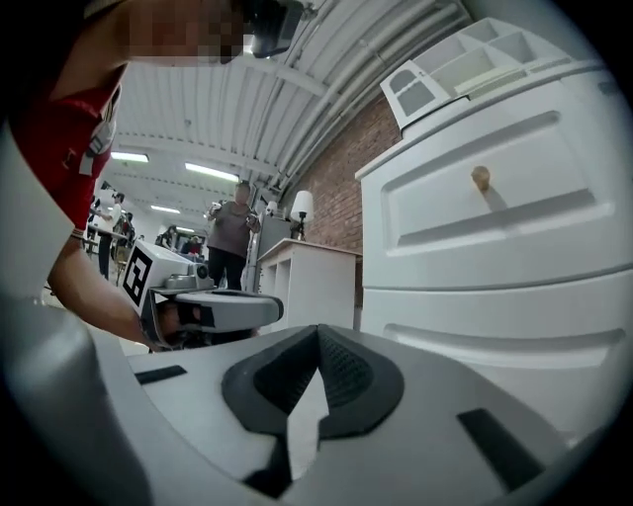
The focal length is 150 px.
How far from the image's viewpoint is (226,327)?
0.370 feet

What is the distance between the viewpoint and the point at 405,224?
0.638 ft

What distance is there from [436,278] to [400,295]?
5.5cm

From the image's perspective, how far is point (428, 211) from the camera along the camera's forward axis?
6.47 inches

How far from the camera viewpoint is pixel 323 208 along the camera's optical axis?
70.54 inches

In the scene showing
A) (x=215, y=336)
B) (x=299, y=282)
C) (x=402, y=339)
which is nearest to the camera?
(x=215, y=336)

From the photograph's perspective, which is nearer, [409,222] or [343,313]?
[409,222]

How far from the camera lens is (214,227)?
1430 millimetres

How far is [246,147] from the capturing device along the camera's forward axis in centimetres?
246.6

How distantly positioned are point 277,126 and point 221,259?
2.303 metres

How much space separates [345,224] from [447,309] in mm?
1306

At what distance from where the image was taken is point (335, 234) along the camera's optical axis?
4.925 ft

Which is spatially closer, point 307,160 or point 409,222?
point 409,222

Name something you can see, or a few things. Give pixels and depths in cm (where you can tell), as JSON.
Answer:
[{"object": "white side table", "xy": [308, 282], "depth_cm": 81.8}, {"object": "white dresser", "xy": [495, 228]}, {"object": "person", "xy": [234, 232], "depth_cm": 147.9}]

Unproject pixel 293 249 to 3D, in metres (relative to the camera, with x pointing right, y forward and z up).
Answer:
(-0.136, 0.800, 0.015)

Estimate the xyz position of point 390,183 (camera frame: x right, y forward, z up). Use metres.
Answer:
(0.120, 0.223, 0.115)

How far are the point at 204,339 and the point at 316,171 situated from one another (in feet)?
8.178

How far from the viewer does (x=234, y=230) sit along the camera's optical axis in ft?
4.848
